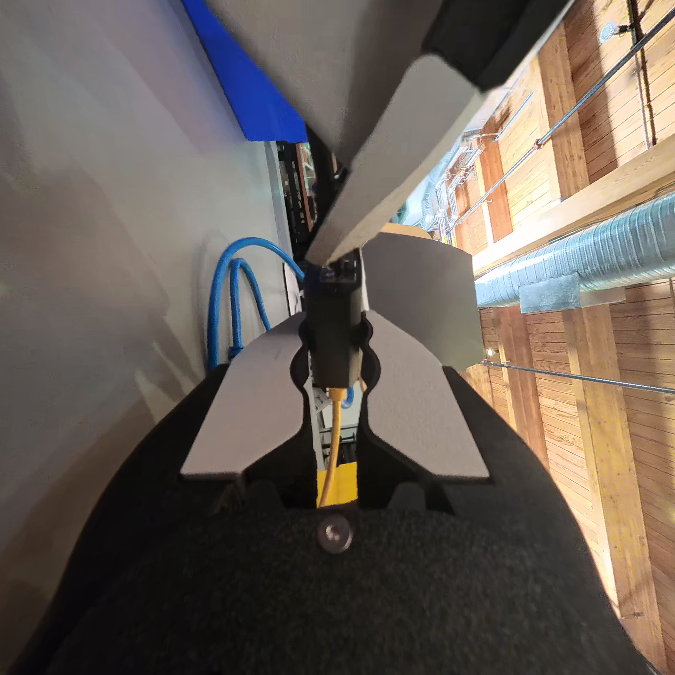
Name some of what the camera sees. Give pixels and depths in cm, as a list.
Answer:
- silver duct [584,263]: 205.0 cm

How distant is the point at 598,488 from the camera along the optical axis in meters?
2.814

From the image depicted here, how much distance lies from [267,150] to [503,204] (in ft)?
15.176

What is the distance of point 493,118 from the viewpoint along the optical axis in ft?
13.353

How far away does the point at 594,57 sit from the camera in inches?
102.09

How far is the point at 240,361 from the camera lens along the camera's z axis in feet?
0.311

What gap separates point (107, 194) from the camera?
0.108 meters

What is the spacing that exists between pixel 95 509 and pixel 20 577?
0.032 m

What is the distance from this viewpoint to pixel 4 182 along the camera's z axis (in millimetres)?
73

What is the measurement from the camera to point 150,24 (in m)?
0.161

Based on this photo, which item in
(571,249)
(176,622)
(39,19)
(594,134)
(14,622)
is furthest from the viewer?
(594,134)

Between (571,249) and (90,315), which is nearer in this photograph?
(90,315)

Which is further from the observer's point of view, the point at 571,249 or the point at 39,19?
the point at 571,249

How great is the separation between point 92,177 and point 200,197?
3.98 inches

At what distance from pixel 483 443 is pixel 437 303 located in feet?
1.870

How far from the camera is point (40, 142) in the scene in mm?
84

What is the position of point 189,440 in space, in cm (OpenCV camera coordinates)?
(-3.6, 2.5, 6.9)

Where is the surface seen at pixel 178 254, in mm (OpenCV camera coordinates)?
(-87, -45, 155)
